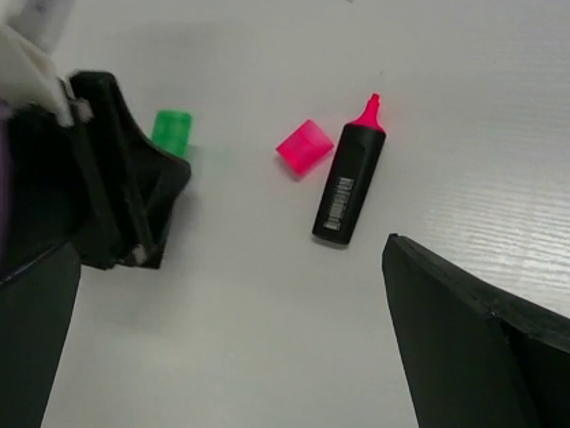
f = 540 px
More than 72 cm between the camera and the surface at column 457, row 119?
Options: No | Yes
No

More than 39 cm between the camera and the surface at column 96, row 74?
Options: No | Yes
No

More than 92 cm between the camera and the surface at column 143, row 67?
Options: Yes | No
No

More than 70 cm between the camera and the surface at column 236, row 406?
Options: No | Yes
No

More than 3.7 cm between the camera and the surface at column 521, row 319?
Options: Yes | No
Yes

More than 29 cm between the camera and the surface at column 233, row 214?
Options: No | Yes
Yes

